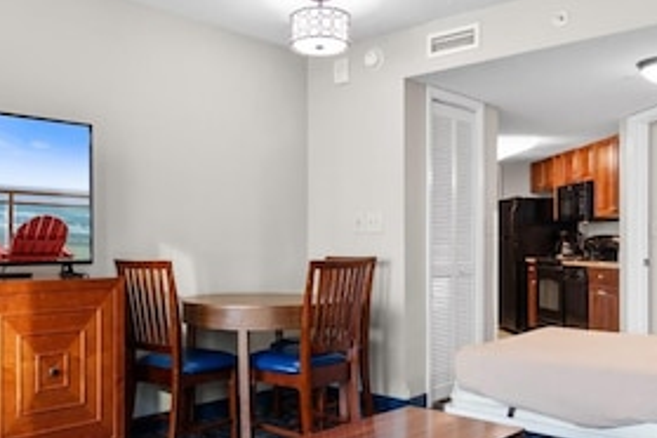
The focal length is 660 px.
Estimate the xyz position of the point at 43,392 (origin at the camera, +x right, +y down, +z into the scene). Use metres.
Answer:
(-1.16, 0.70, 2.59)

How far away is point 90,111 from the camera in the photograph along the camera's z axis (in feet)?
11.3

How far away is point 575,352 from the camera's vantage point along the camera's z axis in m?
3.40

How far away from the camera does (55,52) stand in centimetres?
329

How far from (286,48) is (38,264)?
7.55 ft

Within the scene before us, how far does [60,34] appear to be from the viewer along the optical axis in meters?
3.31

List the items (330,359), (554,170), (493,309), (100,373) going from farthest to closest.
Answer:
(554,170)
(493,309)
(330,359)
(100,373)

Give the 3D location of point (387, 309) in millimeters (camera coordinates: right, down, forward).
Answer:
(354, 570, 4115)

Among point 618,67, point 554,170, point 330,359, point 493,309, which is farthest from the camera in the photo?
point 554,170

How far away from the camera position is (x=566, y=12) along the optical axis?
3.47 m

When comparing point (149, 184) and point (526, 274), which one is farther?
point (526, 274)

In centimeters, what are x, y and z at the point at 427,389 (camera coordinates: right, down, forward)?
(62, 110, 423)

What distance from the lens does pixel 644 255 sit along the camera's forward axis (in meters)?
5.11

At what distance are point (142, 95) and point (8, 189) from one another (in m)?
1.08

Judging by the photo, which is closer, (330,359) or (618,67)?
(330,359)

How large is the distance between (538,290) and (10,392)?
6610mm

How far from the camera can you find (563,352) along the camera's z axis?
340 cm

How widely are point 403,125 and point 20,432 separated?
8.85 ft

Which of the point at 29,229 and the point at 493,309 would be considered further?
the point at 493,309

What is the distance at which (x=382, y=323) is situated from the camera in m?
4.14

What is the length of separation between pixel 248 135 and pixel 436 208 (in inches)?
52.2

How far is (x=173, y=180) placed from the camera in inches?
150

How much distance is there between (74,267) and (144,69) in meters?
1.19
